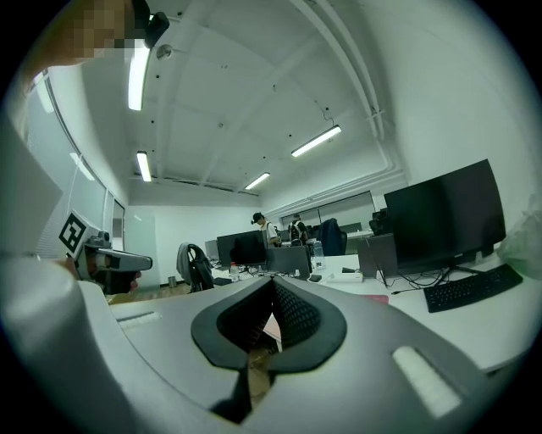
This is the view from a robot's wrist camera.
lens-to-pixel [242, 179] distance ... 4.68 metres
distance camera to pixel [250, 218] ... 5.27 metres
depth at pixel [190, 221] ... 3.74 metres
